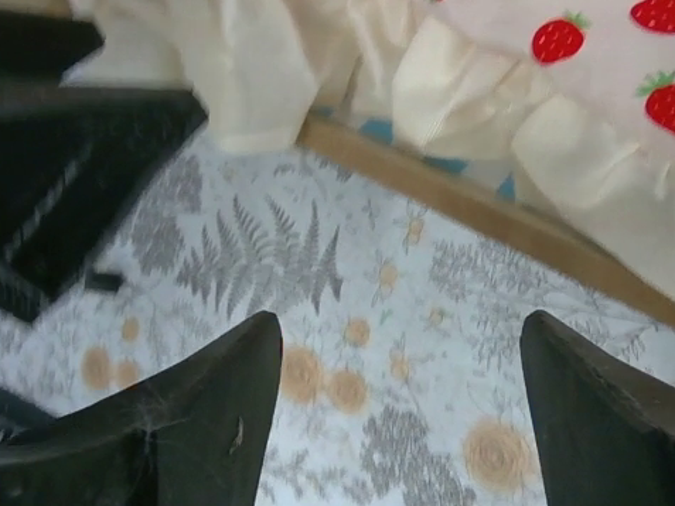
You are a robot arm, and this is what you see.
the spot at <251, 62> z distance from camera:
26.9 centimeters
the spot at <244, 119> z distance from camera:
27.8 centimeters
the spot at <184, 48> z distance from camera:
28.4 centimeters
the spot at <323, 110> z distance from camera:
28.4 centimeters
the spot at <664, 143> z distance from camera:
17.7 centimeters
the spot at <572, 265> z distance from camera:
21.2 centimeters
